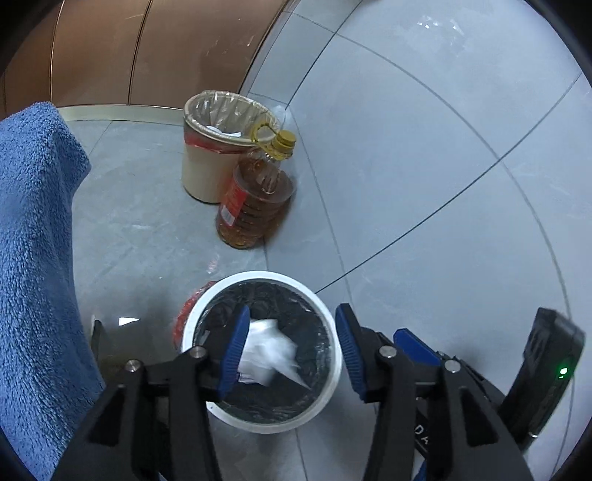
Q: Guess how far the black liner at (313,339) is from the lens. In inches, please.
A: 15.2 inches from the camera.
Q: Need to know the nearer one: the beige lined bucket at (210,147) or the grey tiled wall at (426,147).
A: The grey tiled wall is closest.
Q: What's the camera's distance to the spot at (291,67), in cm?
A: It's 52.6 centimetres away.
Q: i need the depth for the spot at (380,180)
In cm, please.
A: Estimated at 32.5 centimetres.
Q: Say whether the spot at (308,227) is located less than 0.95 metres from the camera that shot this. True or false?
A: True.
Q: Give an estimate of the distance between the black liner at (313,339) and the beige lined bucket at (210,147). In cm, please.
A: Close to 47.3 centimetres.
